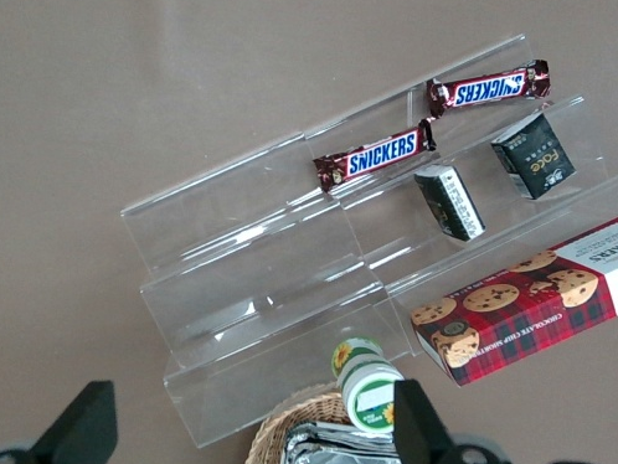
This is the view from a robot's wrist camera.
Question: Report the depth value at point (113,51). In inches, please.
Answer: 21.0 inches

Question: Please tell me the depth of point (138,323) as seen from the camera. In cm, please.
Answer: 58.7 centimetres

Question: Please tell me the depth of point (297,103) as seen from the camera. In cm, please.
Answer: 56.2 centimetres

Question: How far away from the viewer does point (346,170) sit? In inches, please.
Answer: 20.3 inches

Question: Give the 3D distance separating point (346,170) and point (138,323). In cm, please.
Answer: 30.7 centimetres

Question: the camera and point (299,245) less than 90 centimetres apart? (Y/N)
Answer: Y

